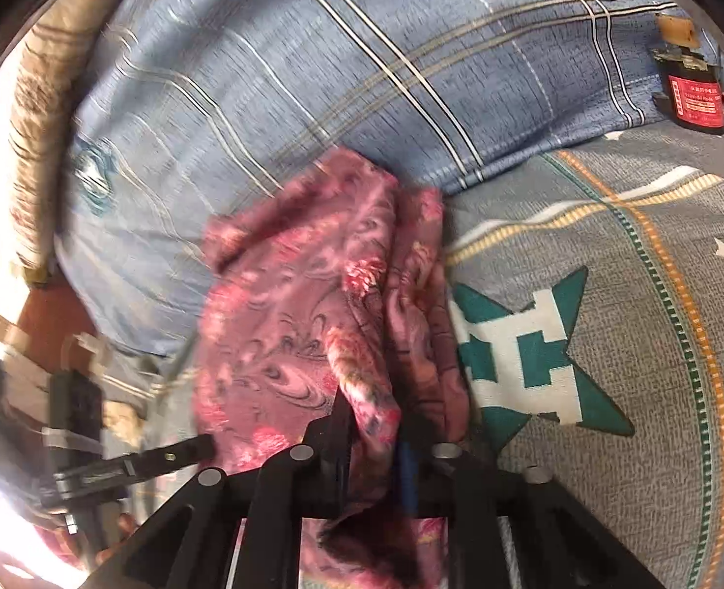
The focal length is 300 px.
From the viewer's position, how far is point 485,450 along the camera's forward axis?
10.4 cm

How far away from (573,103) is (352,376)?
24.2cm

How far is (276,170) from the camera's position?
9.94 inches

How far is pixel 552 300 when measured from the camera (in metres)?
0.117

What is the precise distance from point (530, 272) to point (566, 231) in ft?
0.104

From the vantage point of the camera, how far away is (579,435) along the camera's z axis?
0.270 feet

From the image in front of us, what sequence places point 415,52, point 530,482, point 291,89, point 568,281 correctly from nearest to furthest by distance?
1. point 530,482
2. point 568,281
3. point 415,52
4. point 291,89

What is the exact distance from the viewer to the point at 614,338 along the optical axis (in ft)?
0.297

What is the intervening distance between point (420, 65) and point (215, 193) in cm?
23.2

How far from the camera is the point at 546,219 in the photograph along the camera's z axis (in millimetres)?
143

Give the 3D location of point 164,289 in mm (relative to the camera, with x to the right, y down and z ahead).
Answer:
(-317, -12, 413)

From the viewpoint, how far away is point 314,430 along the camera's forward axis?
0.090 m

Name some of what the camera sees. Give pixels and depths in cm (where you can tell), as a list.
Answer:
- red label (691, 91)
- bedspread (633, 323)
- blue plaid pillow (314, 76): 18.7 cm

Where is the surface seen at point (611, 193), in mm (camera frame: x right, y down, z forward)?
(145, -62, 125)

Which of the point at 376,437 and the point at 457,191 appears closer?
the point at 376,437

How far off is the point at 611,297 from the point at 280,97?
0.848 feet

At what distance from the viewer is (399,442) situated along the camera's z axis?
0.086m

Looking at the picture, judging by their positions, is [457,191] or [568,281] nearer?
[568,281]
